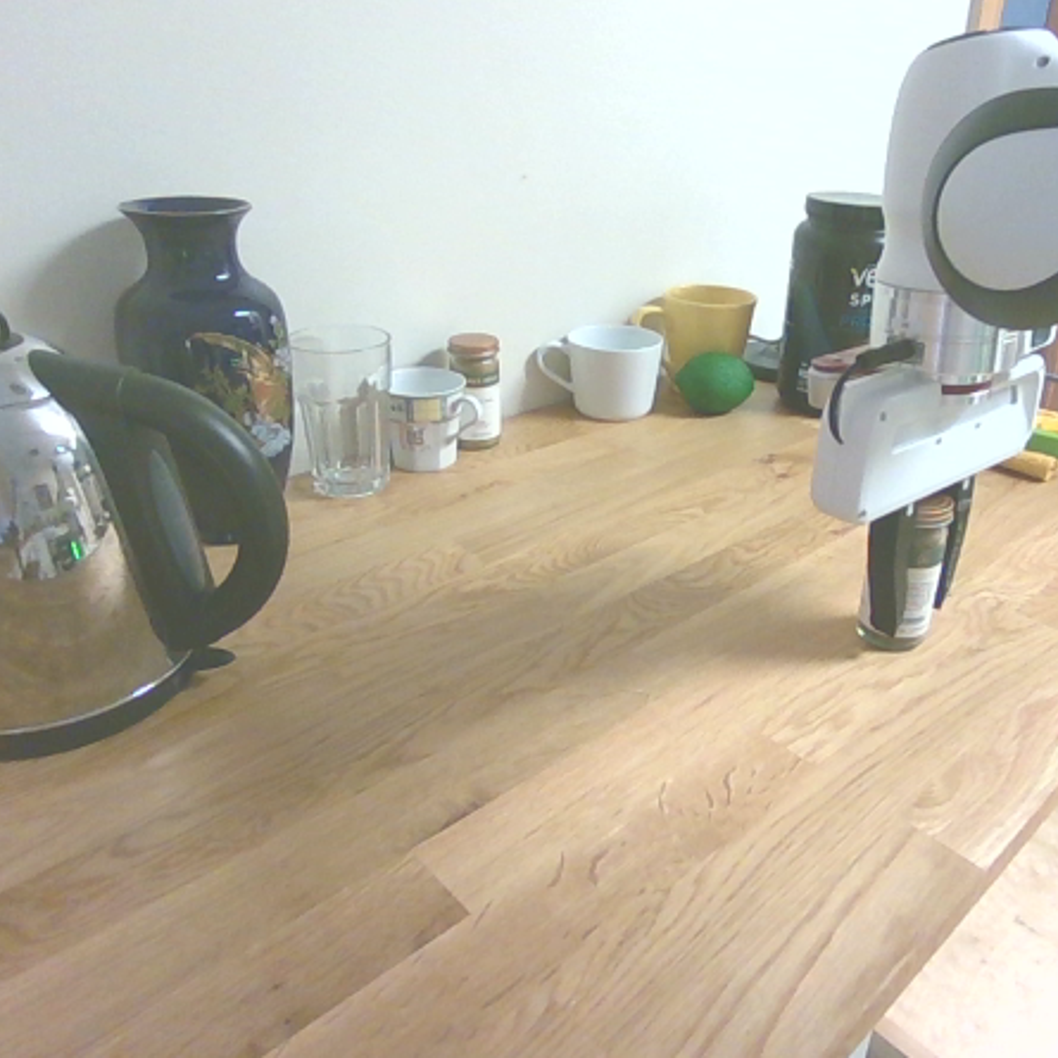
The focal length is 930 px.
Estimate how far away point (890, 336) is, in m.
0.54
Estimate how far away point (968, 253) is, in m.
0.40
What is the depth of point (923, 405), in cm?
53.5
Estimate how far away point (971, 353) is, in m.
0.52
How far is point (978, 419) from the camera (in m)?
0.58
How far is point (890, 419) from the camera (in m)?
0.52
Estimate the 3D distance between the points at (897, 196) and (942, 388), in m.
0.11
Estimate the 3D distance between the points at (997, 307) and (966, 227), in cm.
3.9
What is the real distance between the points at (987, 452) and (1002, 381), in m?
0.05
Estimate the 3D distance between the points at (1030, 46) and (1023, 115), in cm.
11.8
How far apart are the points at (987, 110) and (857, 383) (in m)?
0.16
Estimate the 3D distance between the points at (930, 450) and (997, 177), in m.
0.20
